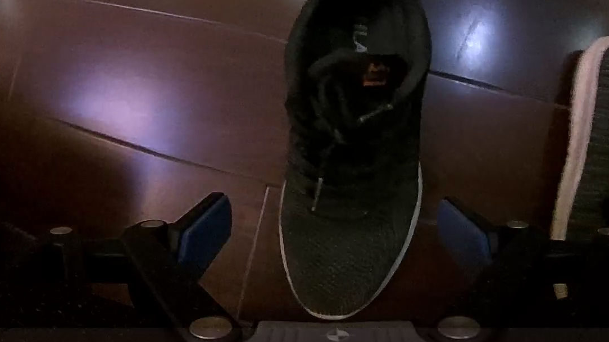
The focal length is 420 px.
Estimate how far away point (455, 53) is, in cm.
33.7
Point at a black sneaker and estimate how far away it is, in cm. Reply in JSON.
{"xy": [352, 145], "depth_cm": 25.3}
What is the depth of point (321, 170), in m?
0.262
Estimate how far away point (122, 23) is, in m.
0.337
